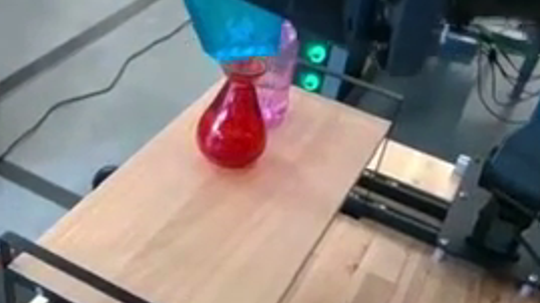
Prompt: Please compute the straight-line distance between the red vase at (233,125) and the plywood shelf at (257,235). Answer in mm.
Response: 114

Prompt: Can you estimate how wide the red vase at (233,125) actually is, in mm?
Response: 62

Prompt: From the image, estimate how long the red vase at (233,125) really is. Answer in mm.
Response: 87

